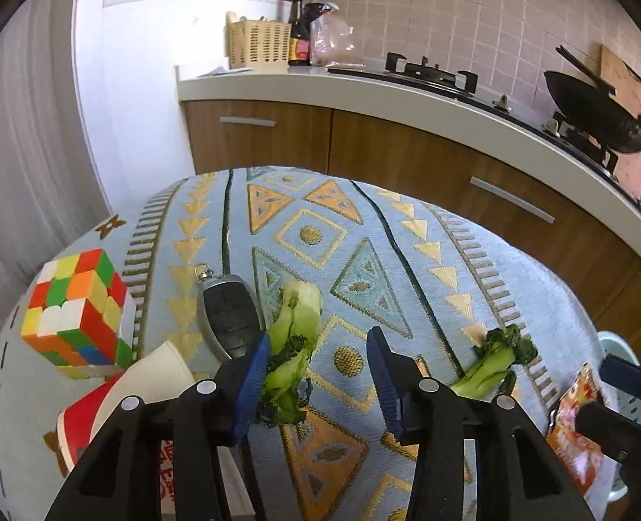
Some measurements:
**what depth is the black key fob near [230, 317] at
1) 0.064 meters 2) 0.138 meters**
2)

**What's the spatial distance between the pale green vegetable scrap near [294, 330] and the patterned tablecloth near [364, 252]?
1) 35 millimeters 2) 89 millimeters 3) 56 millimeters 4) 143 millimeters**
2)

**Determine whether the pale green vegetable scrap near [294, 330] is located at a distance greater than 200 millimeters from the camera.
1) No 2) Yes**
1)

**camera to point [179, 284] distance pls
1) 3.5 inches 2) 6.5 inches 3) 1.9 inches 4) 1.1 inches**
2)

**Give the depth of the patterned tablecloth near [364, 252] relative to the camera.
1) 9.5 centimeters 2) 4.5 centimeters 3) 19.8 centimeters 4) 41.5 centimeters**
3)

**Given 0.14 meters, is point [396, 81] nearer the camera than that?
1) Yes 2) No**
2)

